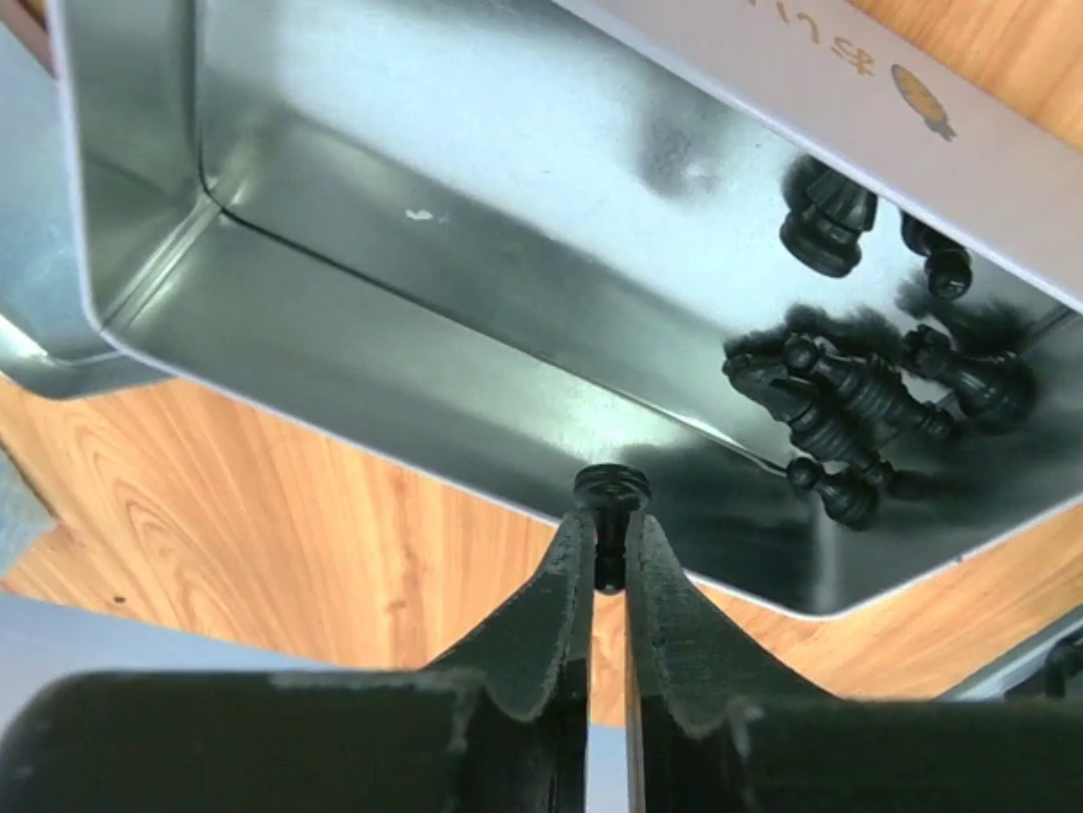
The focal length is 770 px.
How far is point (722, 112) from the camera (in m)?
0.150
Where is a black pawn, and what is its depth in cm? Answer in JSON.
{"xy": [991, 381], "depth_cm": 17.4}
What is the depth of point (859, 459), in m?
0.201
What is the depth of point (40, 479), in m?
0.327
